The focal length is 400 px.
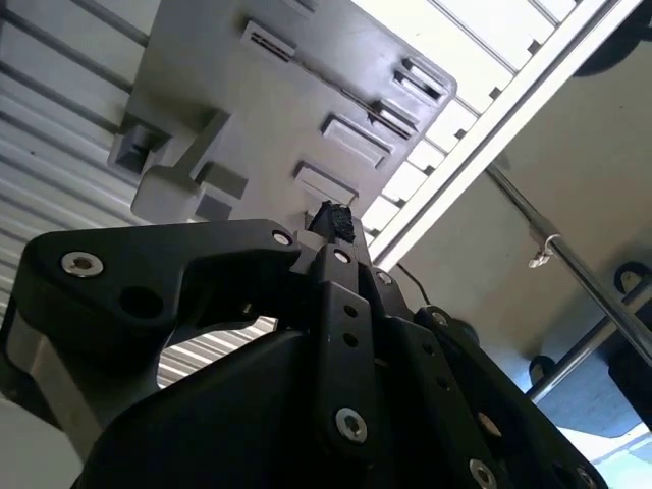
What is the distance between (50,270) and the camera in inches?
2.57

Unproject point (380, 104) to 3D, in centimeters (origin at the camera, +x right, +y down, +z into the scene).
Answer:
(4.4, -10.9, 31.6)

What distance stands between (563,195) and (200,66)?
1280mm

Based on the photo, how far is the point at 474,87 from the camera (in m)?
0.319

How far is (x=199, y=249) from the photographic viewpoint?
0.291ft

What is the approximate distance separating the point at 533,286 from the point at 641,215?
15.98 inches

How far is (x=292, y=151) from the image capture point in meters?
0.338

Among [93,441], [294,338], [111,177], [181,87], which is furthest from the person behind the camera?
[111,177]

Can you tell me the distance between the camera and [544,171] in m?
1.214

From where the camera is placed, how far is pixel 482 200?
1.267 m

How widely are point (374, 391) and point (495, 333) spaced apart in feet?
5.623

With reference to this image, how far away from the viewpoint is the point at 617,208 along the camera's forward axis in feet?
4.239

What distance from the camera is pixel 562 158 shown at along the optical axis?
46.95 inches

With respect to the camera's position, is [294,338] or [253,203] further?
[253,203]

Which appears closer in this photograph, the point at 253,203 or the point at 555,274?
the point at 253,203

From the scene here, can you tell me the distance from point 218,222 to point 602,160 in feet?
4.642

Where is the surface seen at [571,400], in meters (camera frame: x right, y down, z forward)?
(0.958, 0.612, 1.552)

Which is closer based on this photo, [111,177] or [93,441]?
[93,441]

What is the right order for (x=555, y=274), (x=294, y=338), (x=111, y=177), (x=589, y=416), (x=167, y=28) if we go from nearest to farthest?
(x=294, y=338) → (x=167, y=28) → (x=111, y=177) → (x=555, y=274) → (x=589, y=416)

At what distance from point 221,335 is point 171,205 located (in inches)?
11.31

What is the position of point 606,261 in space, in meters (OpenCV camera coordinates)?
(1.000, 0.062, 1.416)

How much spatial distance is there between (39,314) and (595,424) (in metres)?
2.098

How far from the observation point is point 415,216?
1.275 ft
